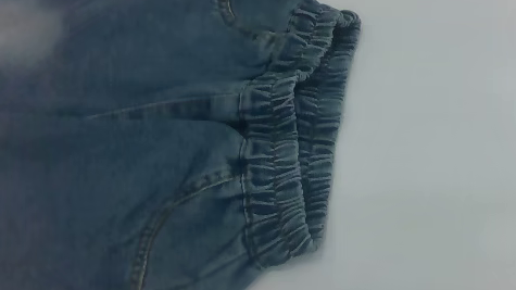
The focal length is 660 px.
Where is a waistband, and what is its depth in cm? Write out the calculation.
Position in the image: (288, 146)
Opposite edges: (248, 128), (335, 143)
Size in pixels = √((335 - 248)² + (143 - 128)²) = 88 px
Real size ≈ 6.8 cm
Distance from the camera = focal length × real size / size in pixels = 660 × 6.8 / 88 = 51.0 cm
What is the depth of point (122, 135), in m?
0.511
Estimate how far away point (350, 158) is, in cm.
50.7
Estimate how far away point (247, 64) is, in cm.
55.1
